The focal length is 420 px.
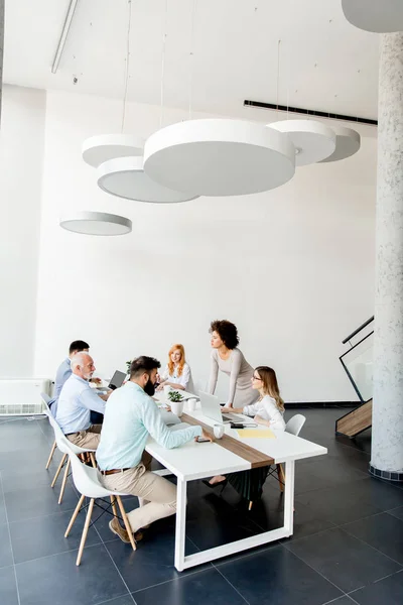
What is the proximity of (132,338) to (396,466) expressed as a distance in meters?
4.34

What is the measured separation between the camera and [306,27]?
519 centimetres

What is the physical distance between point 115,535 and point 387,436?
120 inches

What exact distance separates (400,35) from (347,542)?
199 inches

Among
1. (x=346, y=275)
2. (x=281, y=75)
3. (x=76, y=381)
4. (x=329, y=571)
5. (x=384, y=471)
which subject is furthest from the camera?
(x=346, y=275)

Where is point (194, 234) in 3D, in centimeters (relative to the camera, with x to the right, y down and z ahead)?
(-12, -121, 753)

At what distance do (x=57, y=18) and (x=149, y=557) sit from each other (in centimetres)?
575

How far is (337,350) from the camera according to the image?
325 inches

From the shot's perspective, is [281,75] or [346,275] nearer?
[281,75]

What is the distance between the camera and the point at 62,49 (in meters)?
5.65

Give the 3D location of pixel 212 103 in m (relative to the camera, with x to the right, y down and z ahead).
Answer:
(0.18, -3.37, 7.19)

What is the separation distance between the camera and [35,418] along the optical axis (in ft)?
21.0

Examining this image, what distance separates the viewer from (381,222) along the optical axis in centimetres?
478

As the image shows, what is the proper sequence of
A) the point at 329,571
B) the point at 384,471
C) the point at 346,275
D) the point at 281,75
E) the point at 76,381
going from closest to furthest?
the point at 329,571 < the point at 76,381 < the point at 384,471 < the point at 281,75 < the point at 346,275

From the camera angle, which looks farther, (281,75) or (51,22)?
(281,75)

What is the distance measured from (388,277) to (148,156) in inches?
131

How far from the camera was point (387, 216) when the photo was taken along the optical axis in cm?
471

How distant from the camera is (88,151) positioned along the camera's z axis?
13.7 ft

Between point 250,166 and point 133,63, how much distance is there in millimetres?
4460

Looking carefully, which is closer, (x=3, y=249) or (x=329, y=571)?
(x=329, y=571)

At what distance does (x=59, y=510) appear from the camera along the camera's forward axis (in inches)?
140

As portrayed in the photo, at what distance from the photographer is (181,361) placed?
5305 mm

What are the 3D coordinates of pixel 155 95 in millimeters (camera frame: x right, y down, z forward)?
(-751, -3394, 6949)
